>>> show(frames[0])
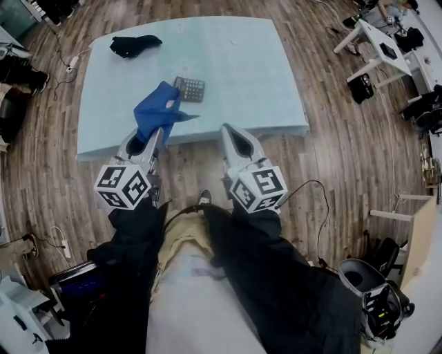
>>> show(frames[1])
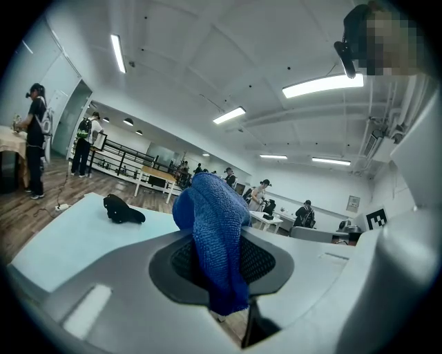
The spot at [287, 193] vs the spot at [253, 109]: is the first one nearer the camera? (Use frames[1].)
No
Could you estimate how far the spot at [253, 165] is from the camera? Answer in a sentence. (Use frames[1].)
I'd say 6.23 metres.
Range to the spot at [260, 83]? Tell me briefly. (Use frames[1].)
1.93 metres, roughly.
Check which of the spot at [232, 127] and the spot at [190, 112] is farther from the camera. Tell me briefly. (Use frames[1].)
The spot at [232, 127], by depth.
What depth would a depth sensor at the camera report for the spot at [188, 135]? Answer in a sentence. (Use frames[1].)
The depth is 3.79 metres.
